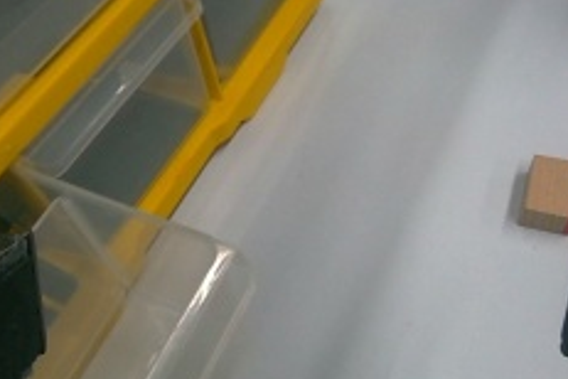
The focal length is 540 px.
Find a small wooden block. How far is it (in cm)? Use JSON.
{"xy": [549, 210], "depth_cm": 25.2}
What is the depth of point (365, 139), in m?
0.32
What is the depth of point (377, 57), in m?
0.35
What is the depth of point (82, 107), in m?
0.21
